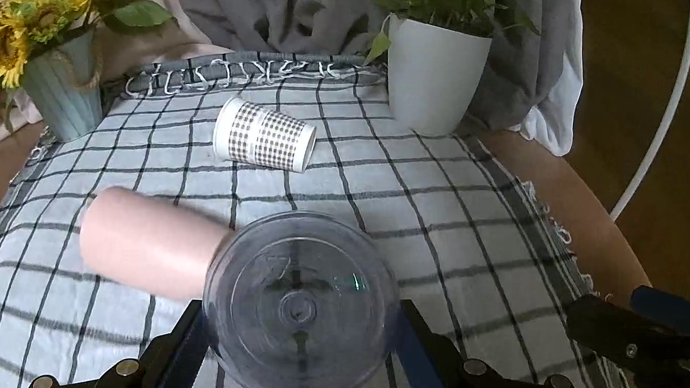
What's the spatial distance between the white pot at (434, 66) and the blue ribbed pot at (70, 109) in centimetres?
51.5 cm

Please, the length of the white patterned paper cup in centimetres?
10.1 cm

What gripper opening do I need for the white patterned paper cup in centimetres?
5.8 cm

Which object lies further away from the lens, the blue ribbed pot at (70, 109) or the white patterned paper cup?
the blue ribbed pot

